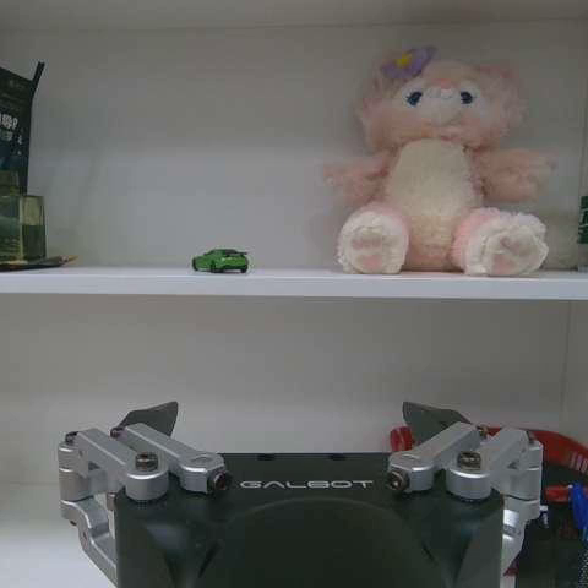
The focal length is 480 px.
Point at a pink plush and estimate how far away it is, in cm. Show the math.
Position in the image: (437, 116)
Endpoints: (360, 159), (549, 163)
Apparent span = sqrt((549 - 360)^2 + (163 - 159)^2) = 189 px
True span: about 20.3 cm
Depth = focal length * true span / apparent span = 480 * 20.3 / 189 = 51.6 cm
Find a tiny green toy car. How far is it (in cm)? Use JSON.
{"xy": [219, 260], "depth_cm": 48.7}
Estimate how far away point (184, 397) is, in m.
0.72
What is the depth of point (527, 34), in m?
0.63
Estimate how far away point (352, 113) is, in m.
0.65
